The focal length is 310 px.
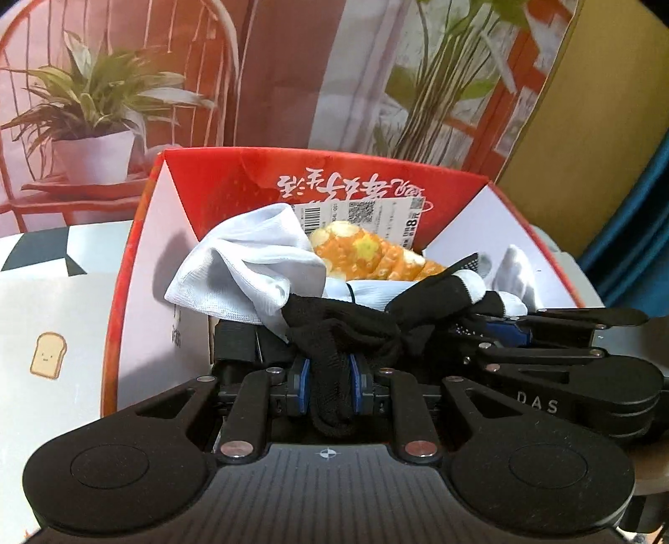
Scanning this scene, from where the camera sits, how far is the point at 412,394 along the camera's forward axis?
86mm

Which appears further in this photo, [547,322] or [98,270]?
[98,270]

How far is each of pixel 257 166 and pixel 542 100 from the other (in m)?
0.55

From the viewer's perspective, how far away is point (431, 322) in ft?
0.58

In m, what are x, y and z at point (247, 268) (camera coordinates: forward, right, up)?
(0.133, -0.036, 0.006)

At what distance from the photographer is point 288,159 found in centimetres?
22.4

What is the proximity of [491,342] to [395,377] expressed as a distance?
0.326 ft

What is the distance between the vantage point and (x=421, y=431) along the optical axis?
6.6 centimetres

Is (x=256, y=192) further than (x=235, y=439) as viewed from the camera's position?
Yes

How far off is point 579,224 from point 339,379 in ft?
2.32

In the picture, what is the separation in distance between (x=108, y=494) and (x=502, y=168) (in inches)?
27.22

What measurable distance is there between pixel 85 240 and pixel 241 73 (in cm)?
28.3

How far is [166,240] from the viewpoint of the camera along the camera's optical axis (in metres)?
0.18

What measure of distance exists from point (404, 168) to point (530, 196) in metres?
0.48

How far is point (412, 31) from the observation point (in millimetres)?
312

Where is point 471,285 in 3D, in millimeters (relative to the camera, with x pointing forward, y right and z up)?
(188, 93, -2)

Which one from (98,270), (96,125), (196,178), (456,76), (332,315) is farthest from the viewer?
(456,76)

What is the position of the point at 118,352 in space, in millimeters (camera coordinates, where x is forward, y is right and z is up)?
(102, -84, -28)

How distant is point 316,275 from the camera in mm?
148

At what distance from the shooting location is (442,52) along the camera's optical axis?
13.37 inches

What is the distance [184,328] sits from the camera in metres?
0.18

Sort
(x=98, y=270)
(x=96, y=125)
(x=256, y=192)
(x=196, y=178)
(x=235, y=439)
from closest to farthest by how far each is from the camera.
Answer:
(x=235, y=439)
(x=196, y=178)
(x=256, y=192)
(x=98, y=270)
(x=96, y=125)

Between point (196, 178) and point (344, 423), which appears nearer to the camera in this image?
point (344, 423)
